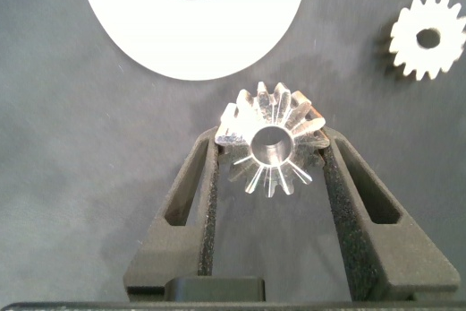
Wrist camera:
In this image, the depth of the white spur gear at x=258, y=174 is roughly 4.3 inches.
